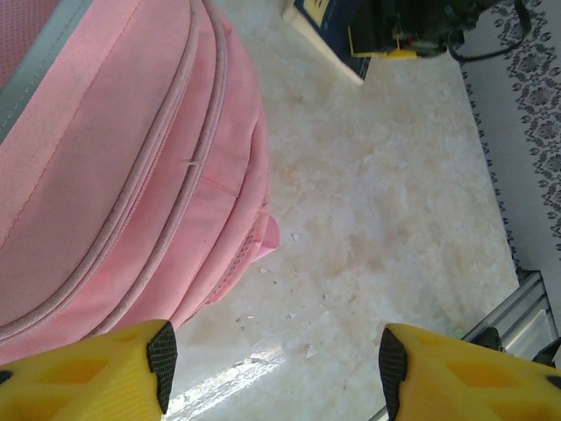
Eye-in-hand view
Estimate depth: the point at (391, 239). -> Around 17.2 inches.
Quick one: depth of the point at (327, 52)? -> Approximately 16.4 inches.
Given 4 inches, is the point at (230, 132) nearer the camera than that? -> no
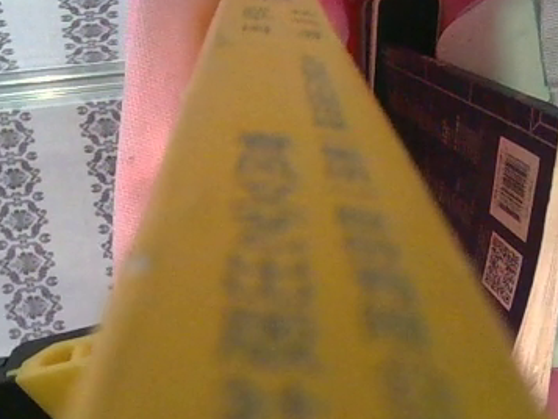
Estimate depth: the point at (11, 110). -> Around 33.2 inches.
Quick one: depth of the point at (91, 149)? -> Approximately 33.9 inches.
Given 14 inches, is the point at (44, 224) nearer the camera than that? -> no
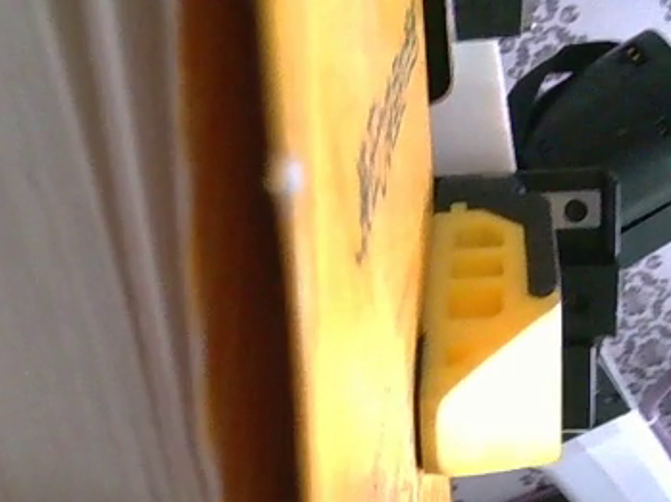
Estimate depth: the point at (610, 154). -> Around 10.0 inches.
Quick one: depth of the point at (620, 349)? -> Approximately 29.1 inches.
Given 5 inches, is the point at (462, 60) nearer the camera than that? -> no
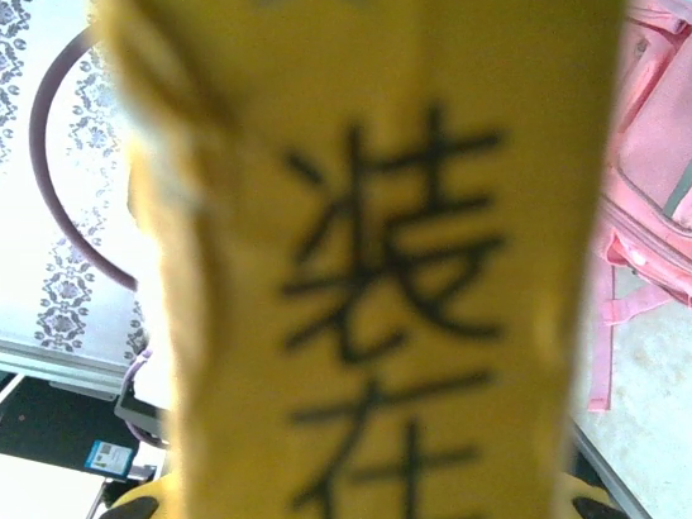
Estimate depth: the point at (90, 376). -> Around 30.6 inches.
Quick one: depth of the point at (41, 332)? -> Approximately 30.5 inches.
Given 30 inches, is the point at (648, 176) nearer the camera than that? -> yes
